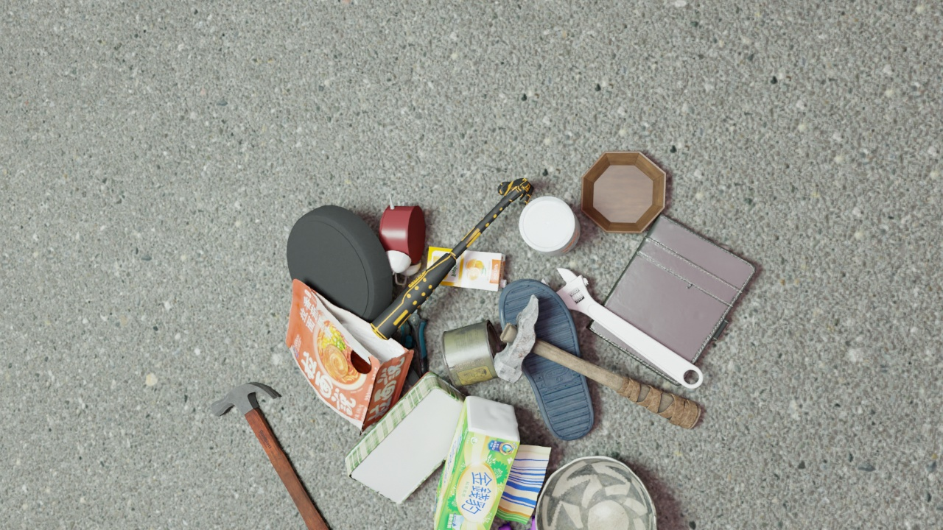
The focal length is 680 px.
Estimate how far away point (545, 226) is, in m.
0.965
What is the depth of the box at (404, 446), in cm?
104.5
